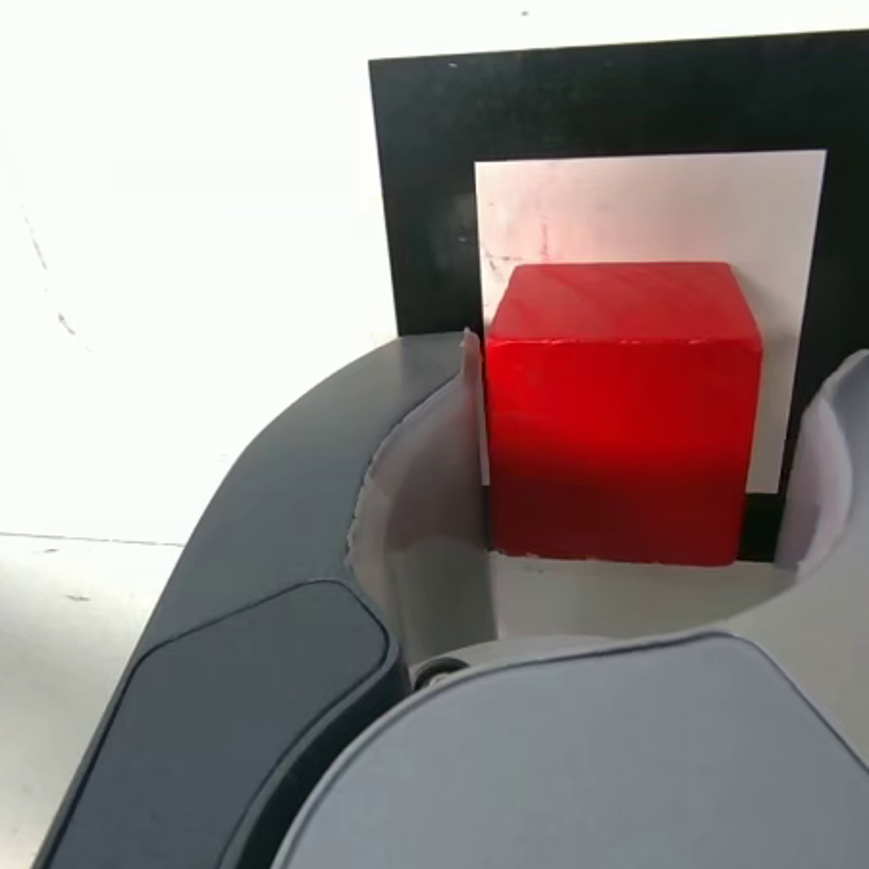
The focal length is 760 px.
Set the gripper width for the red cube at pixel [623, 365]: how wide is it? It's about 3.8 cm across.
How much distance separates the camera from the red cube at pixel [623, 365]? Close to 10.8 cm.
